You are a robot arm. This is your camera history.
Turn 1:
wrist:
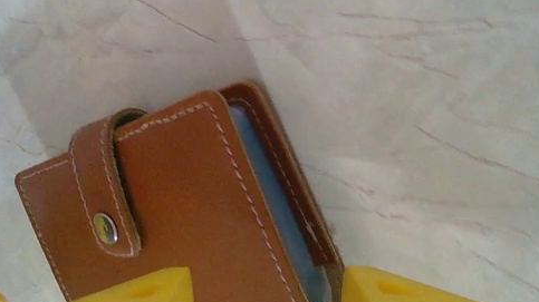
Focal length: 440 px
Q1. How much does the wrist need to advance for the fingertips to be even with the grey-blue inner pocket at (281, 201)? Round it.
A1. 3 cm

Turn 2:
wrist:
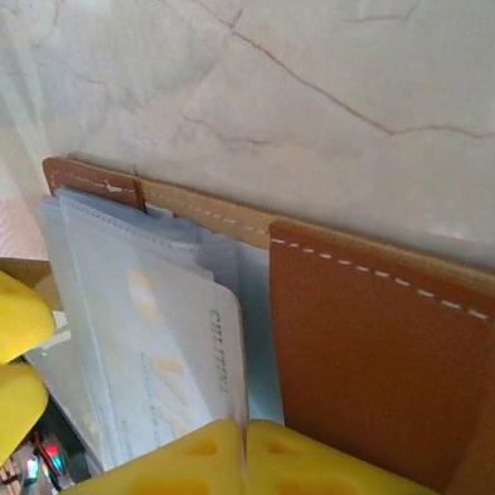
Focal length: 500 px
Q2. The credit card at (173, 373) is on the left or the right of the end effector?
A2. Left

